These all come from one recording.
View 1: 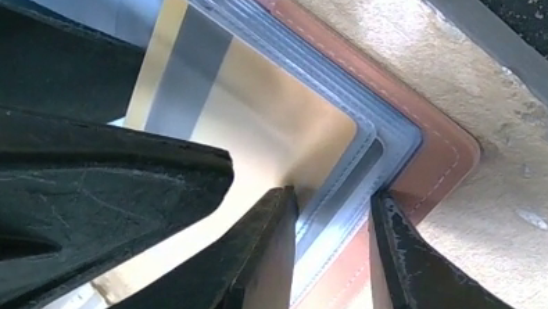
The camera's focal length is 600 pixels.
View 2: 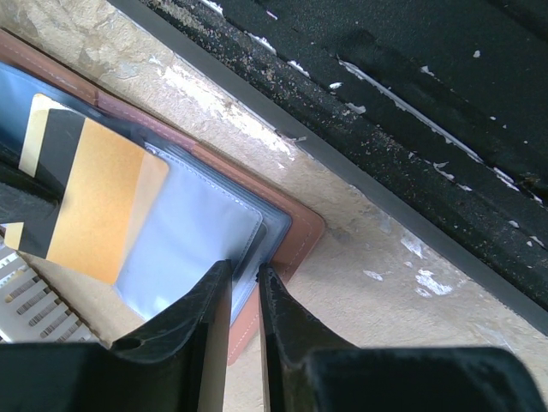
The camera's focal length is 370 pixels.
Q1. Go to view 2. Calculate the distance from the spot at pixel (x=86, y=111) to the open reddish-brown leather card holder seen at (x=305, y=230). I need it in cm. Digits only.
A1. 9.7

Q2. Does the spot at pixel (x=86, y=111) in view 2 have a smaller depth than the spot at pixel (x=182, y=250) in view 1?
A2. yes

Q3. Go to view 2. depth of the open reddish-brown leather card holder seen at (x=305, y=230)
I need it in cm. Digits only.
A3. 13.7

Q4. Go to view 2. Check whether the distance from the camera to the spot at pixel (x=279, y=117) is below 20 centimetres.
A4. yes

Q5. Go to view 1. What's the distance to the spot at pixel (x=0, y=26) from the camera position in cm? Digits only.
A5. 14.3

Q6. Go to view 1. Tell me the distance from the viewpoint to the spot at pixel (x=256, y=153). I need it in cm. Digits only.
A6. 15.5

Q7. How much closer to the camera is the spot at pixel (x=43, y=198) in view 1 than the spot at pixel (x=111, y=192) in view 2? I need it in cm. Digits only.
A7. 4.3

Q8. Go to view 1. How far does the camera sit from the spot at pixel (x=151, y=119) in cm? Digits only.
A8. 16.5

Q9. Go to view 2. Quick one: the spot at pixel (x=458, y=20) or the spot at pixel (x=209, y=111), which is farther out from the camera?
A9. spot at pixel (x=209, y=111)

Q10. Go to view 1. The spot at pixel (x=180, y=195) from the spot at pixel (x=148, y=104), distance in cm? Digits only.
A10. 4.7

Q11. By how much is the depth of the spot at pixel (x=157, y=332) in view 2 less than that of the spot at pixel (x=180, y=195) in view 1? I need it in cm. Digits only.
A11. 4.6

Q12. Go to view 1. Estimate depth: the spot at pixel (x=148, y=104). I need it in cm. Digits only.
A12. 16.3

